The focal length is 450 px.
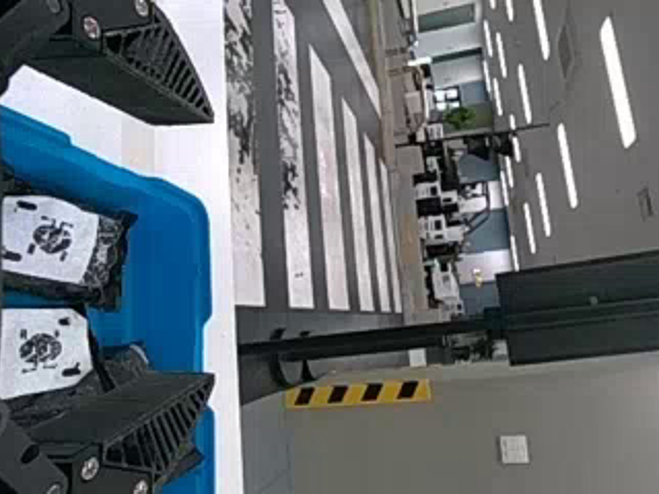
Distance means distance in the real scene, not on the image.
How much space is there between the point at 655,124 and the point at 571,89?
2.58 meters

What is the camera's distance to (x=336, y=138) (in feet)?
13.51

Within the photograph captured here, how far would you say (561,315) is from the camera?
1412 mm

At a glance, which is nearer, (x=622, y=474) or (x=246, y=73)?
(x=622, y=474)

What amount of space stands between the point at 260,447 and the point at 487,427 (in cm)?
107.7

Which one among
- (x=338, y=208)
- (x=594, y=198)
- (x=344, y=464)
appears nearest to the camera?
(x=344, y=464)

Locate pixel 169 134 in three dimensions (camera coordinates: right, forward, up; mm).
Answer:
(-188, 551, 134)

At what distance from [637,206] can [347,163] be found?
278.8 cm

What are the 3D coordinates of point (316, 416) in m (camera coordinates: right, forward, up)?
(-0.064, 2.350, -0.887)

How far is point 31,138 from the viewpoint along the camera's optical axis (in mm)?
299

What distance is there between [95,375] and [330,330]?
300.5 centimetres

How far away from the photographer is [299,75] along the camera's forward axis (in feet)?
11.10

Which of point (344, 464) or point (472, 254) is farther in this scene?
point (472, 254)

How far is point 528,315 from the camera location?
1441mm

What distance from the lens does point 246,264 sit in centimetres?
224.4

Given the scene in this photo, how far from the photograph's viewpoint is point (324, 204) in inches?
138.45

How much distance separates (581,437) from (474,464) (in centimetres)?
51.1

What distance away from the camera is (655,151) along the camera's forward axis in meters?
3.40

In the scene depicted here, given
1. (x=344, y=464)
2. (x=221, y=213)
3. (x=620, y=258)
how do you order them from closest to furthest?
(x=221, y=213) → (x=620, y=258) → (x=344, y=464)

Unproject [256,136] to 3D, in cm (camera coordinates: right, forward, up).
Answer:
(-39.8, 253.3, 61.2)

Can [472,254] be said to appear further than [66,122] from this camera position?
Yes

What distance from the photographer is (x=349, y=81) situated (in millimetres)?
4959

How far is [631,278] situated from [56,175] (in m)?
1.64
